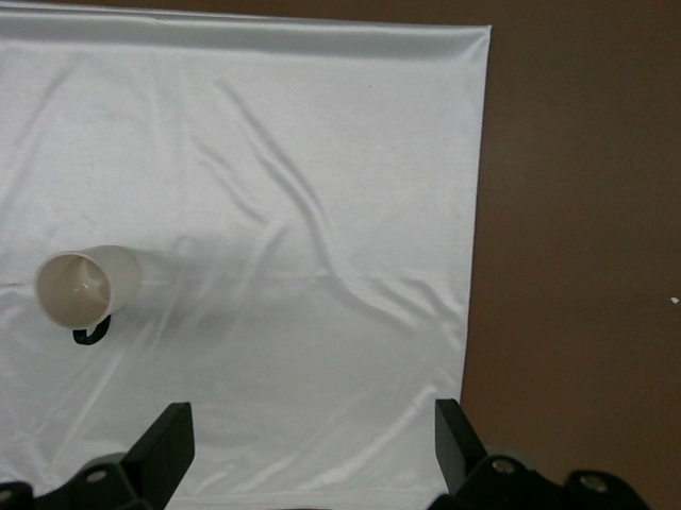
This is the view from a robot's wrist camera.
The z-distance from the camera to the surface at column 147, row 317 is 22.6 inches.
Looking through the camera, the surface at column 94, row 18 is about 20.1 inches away.
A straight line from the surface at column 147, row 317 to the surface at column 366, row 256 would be 12.5 inches long.
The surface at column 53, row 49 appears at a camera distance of 20.4 inches.
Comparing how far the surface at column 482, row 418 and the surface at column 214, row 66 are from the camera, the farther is the surface at column 482, row 418.
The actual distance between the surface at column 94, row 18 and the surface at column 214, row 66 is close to 6.1 inches.
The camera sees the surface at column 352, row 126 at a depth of 21.3 inches.
